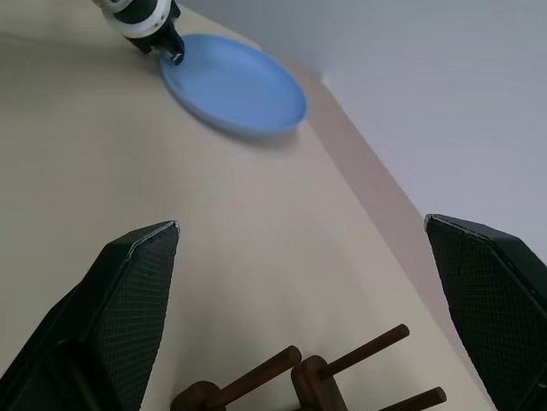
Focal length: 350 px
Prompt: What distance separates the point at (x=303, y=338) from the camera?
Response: Around 28 cm

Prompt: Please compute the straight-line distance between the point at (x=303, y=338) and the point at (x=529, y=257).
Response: Around 23 cm

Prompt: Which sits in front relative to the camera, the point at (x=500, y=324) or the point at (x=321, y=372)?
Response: The point at (x=500, y=324)

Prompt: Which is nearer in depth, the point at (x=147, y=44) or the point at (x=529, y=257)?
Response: The point at (x=529, y=257)

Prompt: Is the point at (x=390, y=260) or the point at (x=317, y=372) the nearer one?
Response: The point at (x=317, y=372)

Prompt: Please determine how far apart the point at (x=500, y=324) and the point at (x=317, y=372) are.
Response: Around 20 cm

